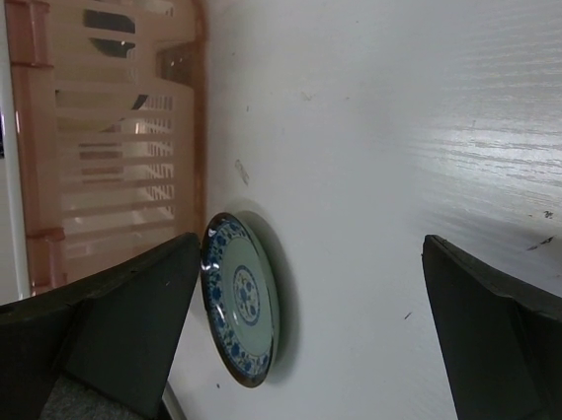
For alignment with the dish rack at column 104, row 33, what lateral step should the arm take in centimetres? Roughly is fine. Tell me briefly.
For the dish rack: 18 cm left.
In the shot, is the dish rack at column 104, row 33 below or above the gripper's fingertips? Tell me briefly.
The dish rack at column 104, row 33 appears above the gripper's fingertips in the shot.
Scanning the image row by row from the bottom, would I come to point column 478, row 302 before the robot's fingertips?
Yes.
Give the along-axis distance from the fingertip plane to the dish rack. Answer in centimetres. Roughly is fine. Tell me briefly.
That'd be 23 cm.
